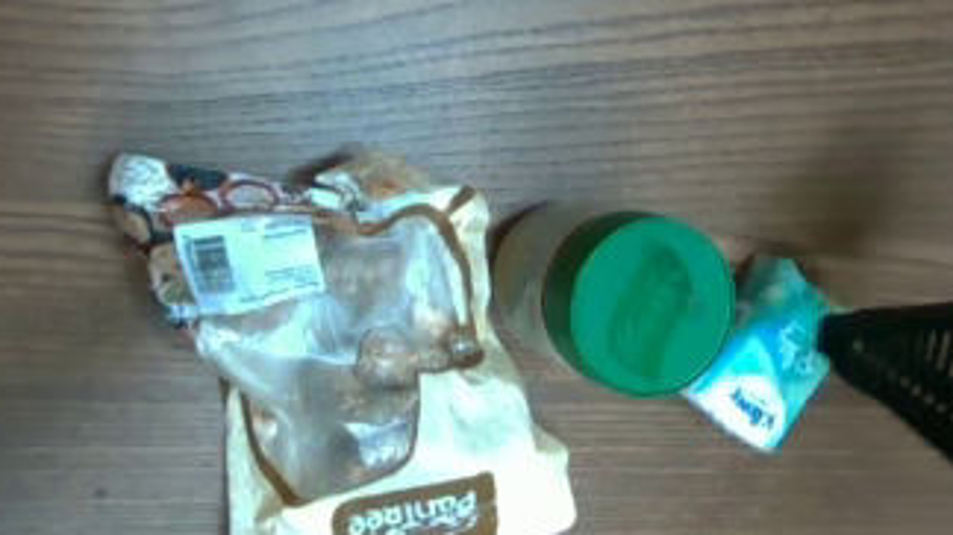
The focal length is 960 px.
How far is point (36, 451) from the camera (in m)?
0.376
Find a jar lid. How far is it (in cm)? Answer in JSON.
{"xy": [636, 283], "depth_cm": 34.1}
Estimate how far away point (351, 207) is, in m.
0.360
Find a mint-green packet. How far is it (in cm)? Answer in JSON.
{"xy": [769, 371], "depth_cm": 41.5}
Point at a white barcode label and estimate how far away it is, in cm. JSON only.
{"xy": [245, 254], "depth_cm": 34.6}
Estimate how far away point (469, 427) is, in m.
0.381
